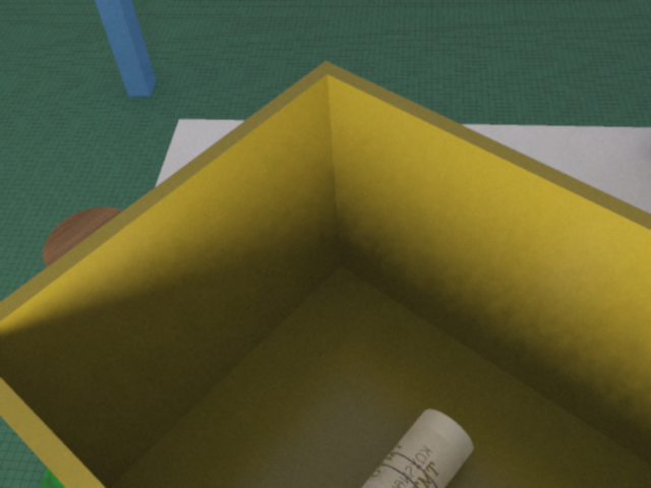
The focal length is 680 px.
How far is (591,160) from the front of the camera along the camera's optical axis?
2.334 feet

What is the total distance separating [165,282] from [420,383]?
0.759 feet

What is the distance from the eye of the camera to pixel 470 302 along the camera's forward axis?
1.734ft

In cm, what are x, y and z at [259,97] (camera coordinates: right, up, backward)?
(-19.8, 44.4, -205.8)

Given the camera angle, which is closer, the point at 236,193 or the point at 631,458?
the point at 236,193

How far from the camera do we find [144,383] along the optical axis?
1.587ft

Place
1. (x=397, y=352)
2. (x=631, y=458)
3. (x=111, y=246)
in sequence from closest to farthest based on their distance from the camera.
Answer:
(x=111, y=246) < (x=631, y=458) < (x=397, y=352)

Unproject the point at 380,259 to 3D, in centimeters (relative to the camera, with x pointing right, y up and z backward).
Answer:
(4.7, -1.3, -58.0)

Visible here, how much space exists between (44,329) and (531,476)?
35.4 centimetres

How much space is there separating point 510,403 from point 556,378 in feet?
0.150

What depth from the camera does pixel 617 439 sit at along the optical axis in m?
0.510

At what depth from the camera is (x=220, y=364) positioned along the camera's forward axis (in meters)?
0.553

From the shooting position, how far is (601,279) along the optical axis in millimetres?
415

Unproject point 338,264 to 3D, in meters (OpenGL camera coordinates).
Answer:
(0.012, -0.019, -0.632)

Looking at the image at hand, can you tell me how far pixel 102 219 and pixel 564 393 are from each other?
368mm

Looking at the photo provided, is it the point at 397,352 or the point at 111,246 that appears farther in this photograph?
the point at 397,352

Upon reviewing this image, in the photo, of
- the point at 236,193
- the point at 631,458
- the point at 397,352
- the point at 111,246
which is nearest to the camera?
the point at 111,246

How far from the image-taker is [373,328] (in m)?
0.592

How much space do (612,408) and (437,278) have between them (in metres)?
0.157

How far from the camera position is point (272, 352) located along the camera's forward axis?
1.913 feet

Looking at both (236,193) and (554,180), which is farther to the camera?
(236,193)

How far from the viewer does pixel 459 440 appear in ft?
1.582

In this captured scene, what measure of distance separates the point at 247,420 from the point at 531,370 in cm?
22.7
